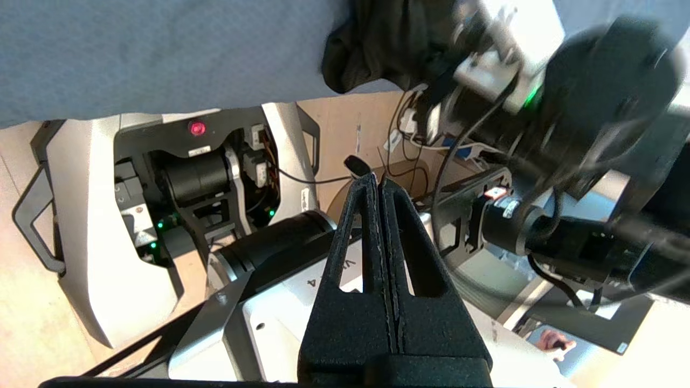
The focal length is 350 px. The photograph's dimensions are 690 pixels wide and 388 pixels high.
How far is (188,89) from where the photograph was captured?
0.941ft

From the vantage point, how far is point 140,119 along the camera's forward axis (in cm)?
56.0

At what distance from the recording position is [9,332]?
84.5 centimetres

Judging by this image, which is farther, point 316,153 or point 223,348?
point 316,153

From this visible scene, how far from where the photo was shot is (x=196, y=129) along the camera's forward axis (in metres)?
0.617

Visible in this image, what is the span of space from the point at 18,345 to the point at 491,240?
114.0 centimetres

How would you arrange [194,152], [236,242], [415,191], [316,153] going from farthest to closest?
1. [415,191]
2. [316,153]
3. [194,152]
4. [236,242]

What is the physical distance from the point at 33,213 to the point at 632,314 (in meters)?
1.262

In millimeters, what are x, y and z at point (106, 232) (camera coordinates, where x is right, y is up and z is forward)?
(-419, -58, 604)

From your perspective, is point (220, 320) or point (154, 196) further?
point (154, 196)

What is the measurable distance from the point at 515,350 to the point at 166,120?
0.588 m

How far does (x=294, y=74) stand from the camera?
335 millimetres

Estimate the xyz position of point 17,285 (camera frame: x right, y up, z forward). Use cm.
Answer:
(-75.9, -19.8, 80.0)

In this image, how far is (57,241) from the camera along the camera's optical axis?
60.1 cm

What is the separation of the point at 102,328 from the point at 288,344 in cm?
54.4

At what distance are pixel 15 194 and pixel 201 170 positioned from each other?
37.3cm

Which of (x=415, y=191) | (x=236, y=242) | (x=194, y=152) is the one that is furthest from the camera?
(x=415, y=191)

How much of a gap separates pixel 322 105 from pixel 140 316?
727 mm

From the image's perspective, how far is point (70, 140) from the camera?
0.513 meters

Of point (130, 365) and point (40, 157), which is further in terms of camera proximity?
point (40, 157)

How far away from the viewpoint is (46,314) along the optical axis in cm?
88.1

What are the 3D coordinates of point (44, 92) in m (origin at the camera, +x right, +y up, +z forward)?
(-0.199, 0.070, 0.229)

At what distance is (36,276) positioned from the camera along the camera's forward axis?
2.674 ft
